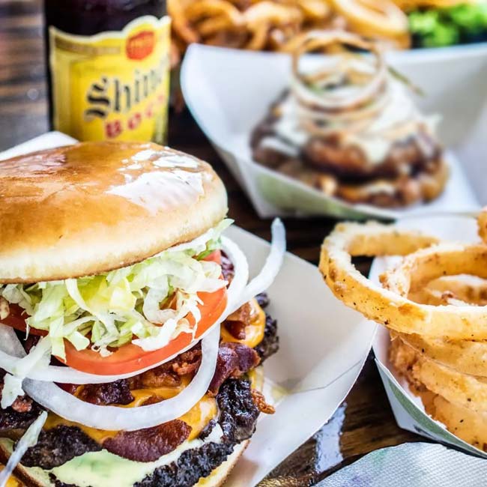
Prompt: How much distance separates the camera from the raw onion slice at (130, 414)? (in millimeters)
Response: 409 millimeters

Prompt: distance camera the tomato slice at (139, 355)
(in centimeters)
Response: 41.1 centimeters

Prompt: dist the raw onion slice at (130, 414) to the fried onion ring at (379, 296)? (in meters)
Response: 0.120 meters

